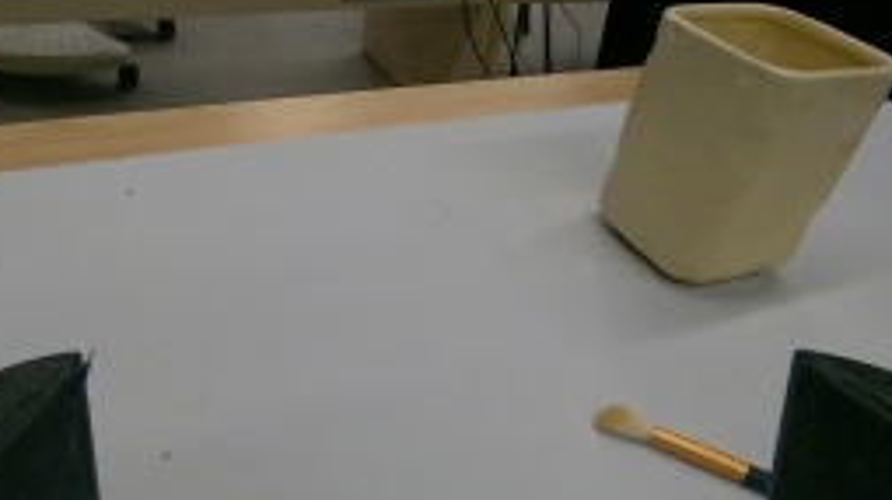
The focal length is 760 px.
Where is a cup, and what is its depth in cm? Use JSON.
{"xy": [764, 85], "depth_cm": 29.6}
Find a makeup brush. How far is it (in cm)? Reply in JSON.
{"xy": [617, 421], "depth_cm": 28.7}
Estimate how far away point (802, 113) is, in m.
0.30
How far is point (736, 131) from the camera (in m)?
0.31
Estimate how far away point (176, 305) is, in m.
0.32
